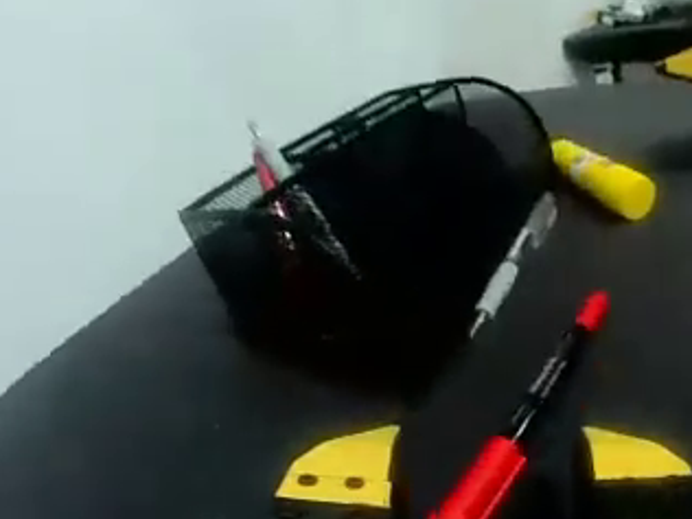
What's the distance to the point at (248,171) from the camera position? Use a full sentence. As far as I can tell, the point at (248,171) is 29.5 centimeters from the camera.
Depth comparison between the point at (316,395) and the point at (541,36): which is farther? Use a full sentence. Out of the point at (316,395) and the point at (541,36), the one further from the camera is the point at (541,36).
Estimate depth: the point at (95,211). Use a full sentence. The scene depth at the point at (95,211) is 49.1 centimeters.
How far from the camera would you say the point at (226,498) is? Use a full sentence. From where the picture was taken, the point at (226,498) is about 19.6 centimeters away.
